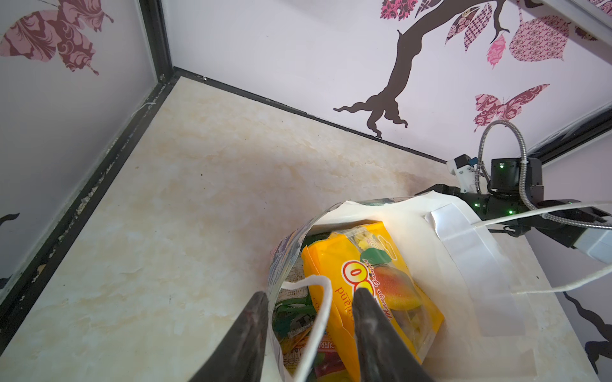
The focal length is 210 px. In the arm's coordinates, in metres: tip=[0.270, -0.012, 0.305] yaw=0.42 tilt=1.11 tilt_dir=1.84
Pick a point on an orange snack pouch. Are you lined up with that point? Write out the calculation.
Orange snack pouch: at (374, 278)
Going straight down, the gripper lands at: (247, 334)
Offset right in the image ≈ 0.100 m
Offset up in the image ≈ 0.037 m
Image right, in the arm's axes = (cos(yaw), sin(yaw)) = (cos(0.42), sin(0.42)) = (0.913, 0.408)
Image up, in the arm's axes = (-sin(yaw), cos(yaw)) = (-0.408, 0.913)
Move = offset right × image right + offset up × image up = 0.100 × (0.913, 0.408) + 0.037 × (-0.408, 0.913) = (0.076, 0.075) m
Goal = tip + move = (0.270, -0.012) + (0.076, 0.075) = (0.346, 0.063) m
Length of the move = √(0.076² + 0.075²) = 0.107 m
Lined up (within 0.02 m)? 0.107 ≥ 0.02, so no
